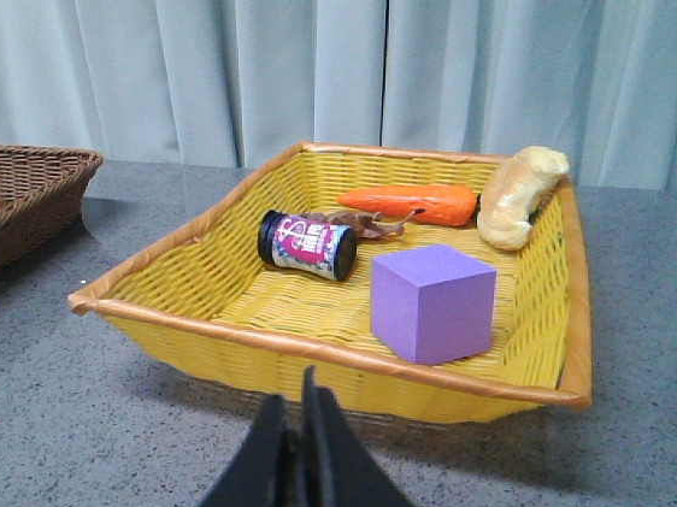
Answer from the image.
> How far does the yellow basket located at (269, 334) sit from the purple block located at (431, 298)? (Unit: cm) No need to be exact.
Approximately 11 cm.
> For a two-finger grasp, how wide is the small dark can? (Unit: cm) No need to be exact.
Approximately 4 cm.
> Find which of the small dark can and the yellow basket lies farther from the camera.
The small dark can.
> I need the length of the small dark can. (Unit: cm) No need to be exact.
Approximately 9 cm.
